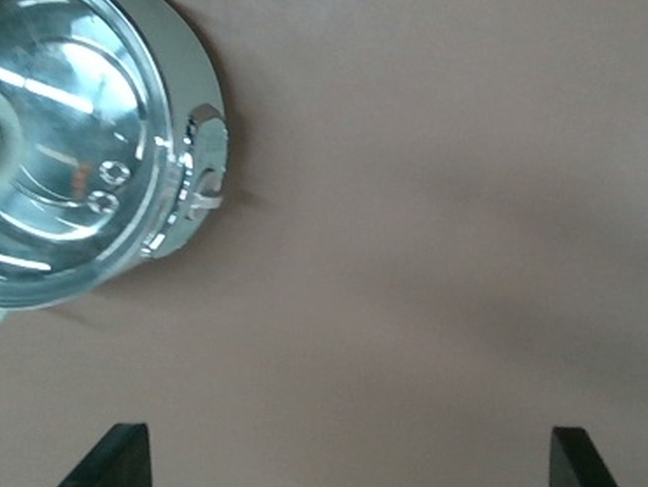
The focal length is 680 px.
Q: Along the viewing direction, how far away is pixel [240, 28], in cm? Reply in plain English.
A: I'd estimate 56.5 cm.
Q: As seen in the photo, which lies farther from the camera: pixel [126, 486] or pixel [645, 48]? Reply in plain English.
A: Pixel [645, 48], I'd say.
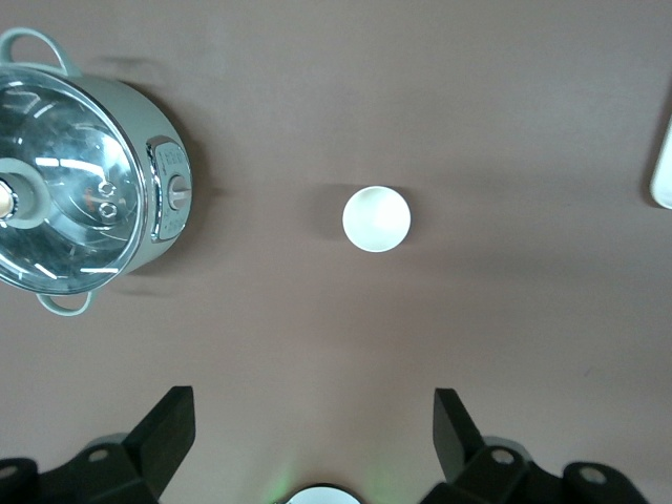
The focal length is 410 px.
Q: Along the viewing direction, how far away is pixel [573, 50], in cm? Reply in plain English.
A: I'd estimate 47.6 cm.
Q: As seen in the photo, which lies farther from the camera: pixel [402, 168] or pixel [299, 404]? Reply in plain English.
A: Pixel [299, 404], I'd say.
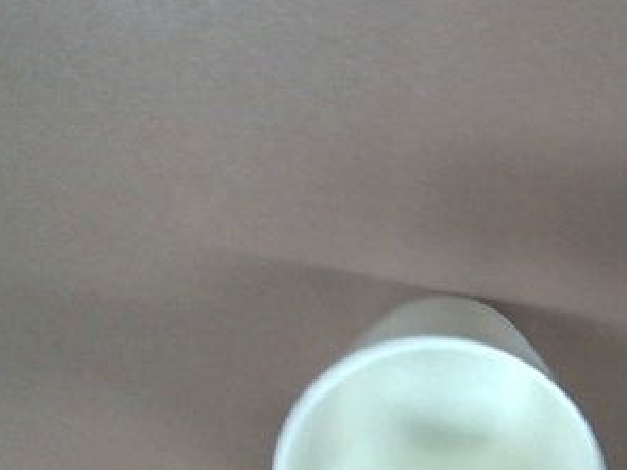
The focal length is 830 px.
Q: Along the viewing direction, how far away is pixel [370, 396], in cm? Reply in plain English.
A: I'd estimate 26.3 cm.
